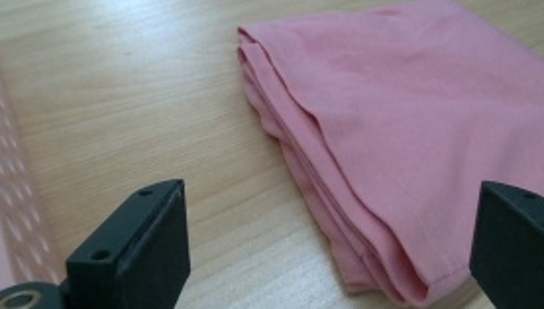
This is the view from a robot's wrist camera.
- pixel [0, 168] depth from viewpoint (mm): 151
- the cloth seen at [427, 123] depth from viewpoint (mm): 203
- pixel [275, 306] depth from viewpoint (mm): 170
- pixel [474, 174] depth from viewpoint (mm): 177
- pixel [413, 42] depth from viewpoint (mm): 242
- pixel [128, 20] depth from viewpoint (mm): 296
